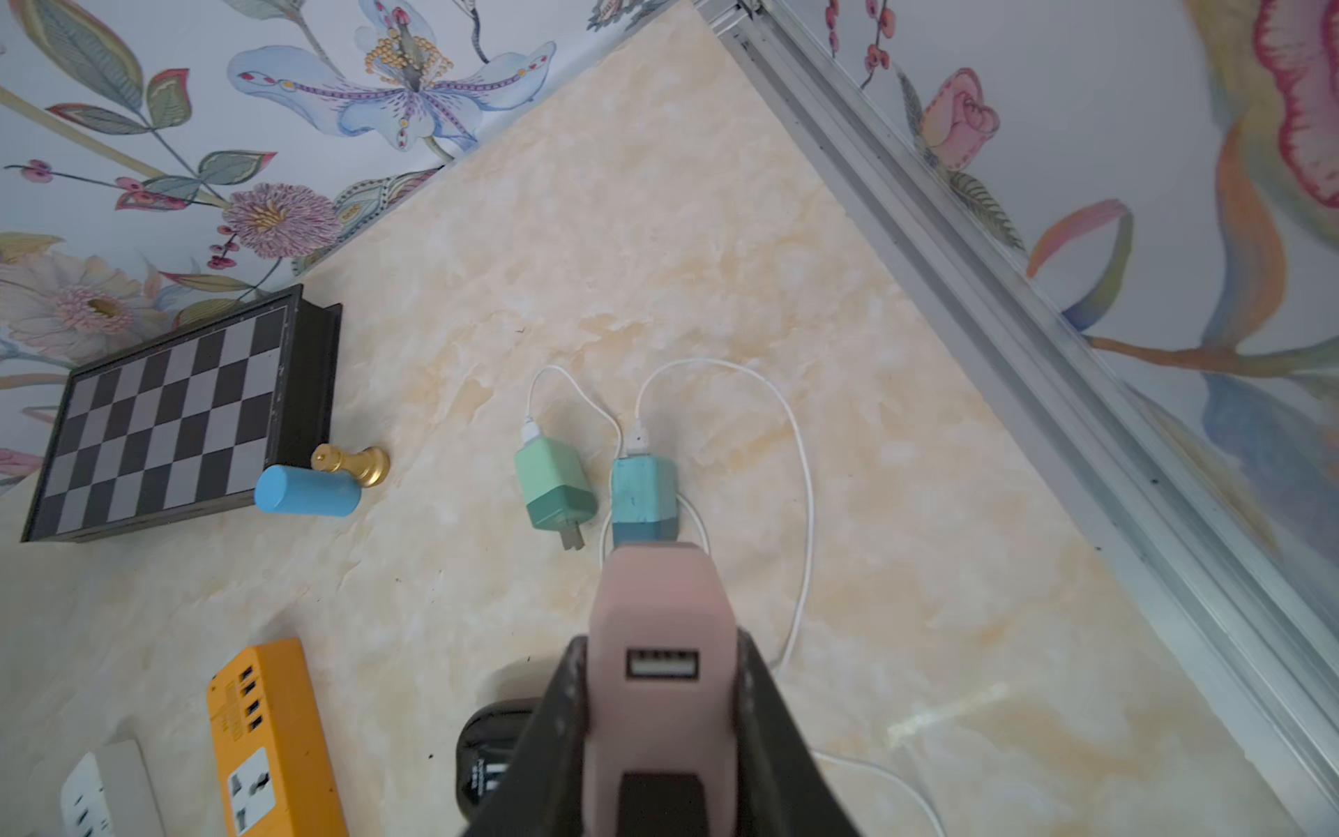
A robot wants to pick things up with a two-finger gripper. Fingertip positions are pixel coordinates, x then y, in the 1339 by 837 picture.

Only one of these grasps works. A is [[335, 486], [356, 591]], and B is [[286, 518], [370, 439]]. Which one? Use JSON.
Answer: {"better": "B", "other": "finger_hits_object"}

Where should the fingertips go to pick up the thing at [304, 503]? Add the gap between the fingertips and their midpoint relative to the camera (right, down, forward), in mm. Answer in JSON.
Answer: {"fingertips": [[292, 520], [365, 441]], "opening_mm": 78, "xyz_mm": [-237, 54, 340]}

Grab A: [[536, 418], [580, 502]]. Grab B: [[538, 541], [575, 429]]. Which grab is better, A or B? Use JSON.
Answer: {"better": "B", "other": "finger_hits_object"}

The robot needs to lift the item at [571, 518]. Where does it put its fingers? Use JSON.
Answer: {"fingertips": [[557, 577], [573, 422]]}

